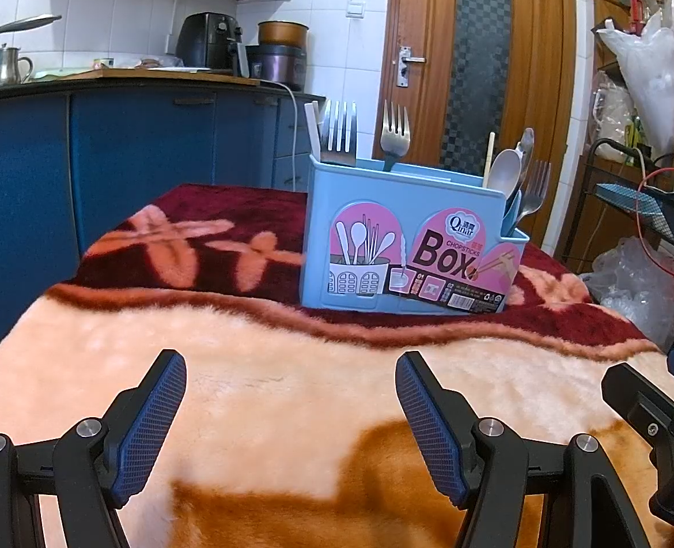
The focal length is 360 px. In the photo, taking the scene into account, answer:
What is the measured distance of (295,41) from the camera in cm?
128.5

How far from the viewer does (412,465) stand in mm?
150

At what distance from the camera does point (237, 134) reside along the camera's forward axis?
1.01 meters

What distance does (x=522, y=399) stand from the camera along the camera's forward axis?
19.6 centimetres

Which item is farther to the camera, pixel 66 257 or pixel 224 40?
pixel 224 40

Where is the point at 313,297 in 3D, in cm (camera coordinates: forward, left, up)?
(27.0, 1.8, -1.8)

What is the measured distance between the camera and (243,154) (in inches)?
42.67

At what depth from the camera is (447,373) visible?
0.21 metres

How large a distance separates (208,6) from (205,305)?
1670 mm

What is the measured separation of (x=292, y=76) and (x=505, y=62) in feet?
3.02

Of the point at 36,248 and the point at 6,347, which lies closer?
the point at 6,347

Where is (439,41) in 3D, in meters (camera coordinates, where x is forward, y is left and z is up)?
(1.197, -0.454, 0.943)

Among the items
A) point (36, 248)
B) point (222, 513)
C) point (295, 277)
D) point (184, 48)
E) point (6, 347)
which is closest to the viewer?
point (222, 513)

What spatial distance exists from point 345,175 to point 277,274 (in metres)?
0.11

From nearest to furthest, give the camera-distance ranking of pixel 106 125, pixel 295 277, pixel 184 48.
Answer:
pixel 295 277
pixel 106 125
pixel 184 48

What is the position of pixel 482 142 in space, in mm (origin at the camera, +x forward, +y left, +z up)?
(1353, -631, 545)

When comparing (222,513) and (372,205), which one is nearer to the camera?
(222,513)

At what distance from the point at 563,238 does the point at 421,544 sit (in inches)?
58.59

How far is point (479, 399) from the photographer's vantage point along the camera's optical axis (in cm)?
19.4

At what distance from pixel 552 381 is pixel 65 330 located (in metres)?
0.34

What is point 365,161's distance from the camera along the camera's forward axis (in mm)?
281

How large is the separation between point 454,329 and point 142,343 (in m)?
0.22

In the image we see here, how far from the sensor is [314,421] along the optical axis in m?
0.17
